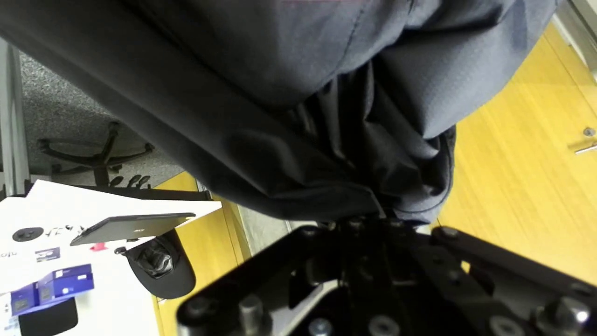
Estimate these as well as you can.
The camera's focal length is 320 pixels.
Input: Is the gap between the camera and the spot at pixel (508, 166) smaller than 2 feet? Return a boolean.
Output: False
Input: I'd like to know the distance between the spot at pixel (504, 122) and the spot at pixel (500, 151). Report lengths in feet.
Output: The Euclidean distance from the spot at pixel (504, 122) to the spot at pixel (500, 151) measures 0.6 feet.
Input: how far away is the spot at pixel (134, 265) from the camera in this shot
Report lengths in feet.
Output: In this image, the depth of the spot at pixel (134, 265) is roughly 6.6 feet.
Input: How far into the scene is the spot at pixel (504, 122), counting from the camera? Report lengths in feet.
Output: The image puts the spot at pixel (504, 122) at a depth of 6.0 feet.
